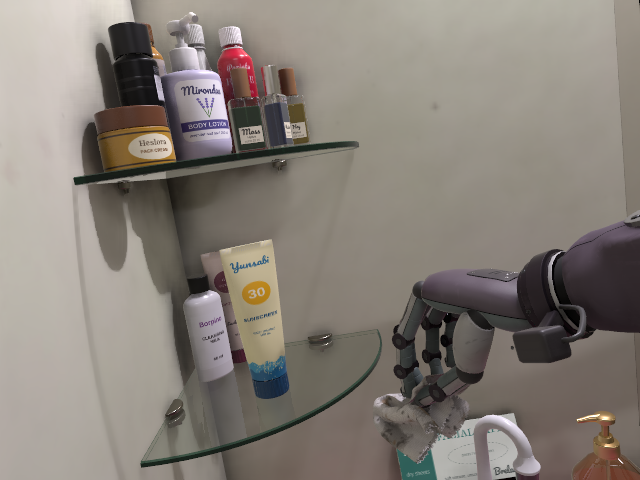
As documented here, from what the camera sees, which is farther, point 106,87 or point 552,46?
point 552,46

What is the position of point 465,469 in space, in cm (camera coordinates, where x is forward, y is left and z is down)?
(60.7, -18.2, 28.6)

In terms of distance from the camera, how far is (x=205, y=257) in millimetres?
560

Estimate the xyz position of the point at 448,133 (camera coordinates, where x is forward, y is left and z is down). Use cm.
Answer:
(58.1, -15.4, -12.7)

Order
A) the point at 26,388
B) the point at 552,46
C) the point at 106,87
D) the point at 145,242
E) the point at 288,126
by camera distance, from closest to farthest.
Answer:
1. the point at 26,388
2. the point at 106,87
3. the point at 145,242
4. the point at 288,126
5. the point at 552,46

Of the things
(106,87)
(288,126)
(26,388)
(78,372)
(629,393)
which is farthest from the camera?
(629,393)

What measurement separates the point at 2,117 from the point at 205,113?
0.205 metres

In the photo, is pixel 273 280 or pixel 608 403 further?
pixel 608 403

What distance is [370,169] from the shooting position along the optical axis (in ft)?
1.921

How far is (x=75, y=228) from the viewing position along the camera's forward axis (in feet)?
1.148

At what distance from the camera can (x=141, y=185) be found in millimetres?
497

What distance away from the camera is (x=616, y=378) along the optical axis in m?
0.630

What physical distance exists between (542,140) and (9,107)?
0.541 metres

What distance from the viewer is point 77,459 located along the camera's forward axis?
12.11 inches

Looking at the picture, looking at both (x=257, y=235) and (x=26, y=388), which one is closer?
(x=26, y=388)

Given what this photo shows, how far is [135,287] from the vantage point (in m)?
0.441

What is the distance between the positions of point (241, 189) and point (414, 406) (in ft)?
1.031

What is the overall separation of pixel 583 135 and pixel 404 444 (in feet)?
1.368

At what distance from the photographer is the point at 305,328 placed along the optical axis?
61.4 centimetres

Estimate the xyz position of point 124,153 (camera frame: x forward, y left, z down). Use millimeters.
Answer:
(384, 154, -68)

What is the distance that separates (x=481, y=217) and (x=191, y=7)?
421mm

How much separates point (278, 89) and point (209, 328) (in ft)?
0.881

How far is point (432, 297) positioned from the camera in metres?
0.403
